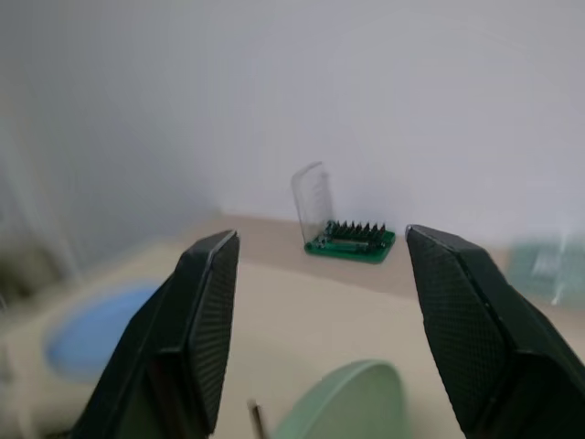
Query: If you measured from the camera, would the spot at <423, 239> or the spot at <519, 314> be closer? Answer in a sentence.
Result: The spot at <519, 314> sits closer.
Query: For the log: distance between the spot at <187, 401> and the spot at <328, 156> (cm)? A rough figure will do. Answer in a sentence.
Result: The distance is about 71 cm.
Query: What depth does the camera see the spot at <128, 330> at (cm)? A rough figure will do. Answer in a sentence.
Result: The camera is 6 cm from the spot at <128, 330>.
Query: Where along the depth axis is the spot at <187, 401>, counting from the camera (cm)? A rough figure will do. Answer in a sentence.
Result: The camera is 6 cm from the spot at <187, 401>.
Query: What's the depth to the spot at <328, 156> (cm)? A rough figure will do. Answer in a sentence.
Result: The camera is 75 cm from the spot at <328, 156>.
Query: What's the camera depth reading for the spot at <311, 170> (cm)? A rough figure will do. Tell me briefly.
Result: Depth: 74 cm.
